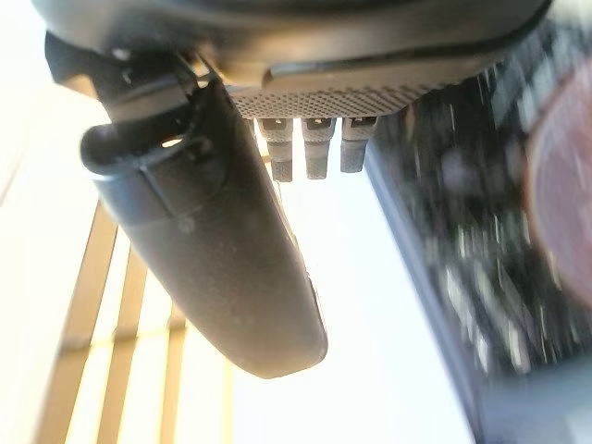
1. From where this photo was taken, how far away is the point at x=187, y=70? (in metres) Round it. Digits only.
0.05
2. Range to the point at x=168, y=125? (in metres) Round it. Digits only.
0.05
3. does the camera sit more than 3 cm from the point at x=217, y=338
Yes
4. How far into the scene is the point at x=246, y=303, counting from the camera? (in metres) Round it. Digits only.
0.07
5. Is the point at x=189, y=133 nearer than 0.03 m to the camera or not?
No
